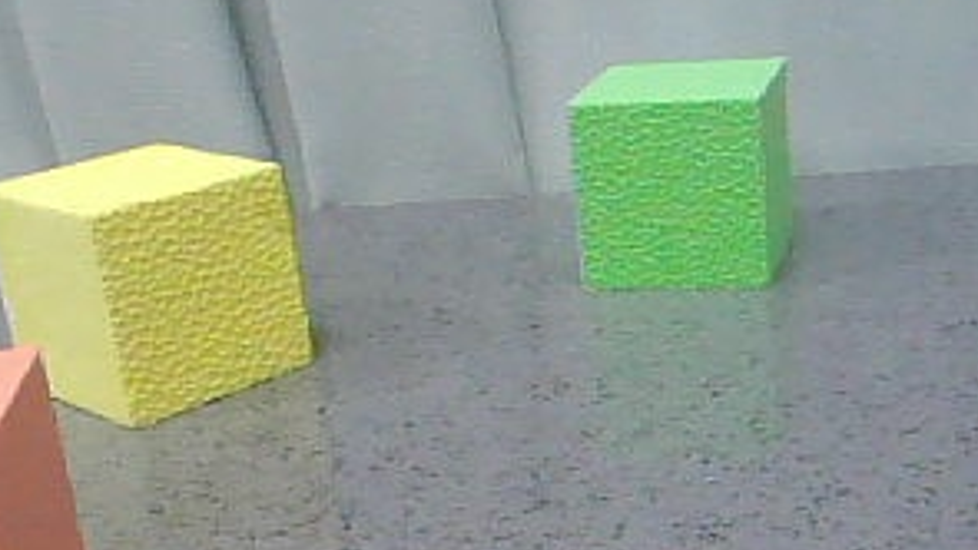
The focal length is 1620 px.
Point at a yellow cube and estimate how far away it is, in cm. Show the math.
Location: (147, 260)
Endpoints: (10, 317), (297, 250)
Span in the image = sqrt((297 - 10)^2 + (317 - 250)^2) = 295 px
Physical span: about 8.3 cm
Depth = focal length * physical span / span in the image = 1620 * 8.3 / 295 = 45.6 cm
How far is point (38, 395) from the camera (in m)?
0.308
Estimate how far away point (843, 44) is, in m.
0.617
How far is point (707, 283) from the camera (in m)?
0.510
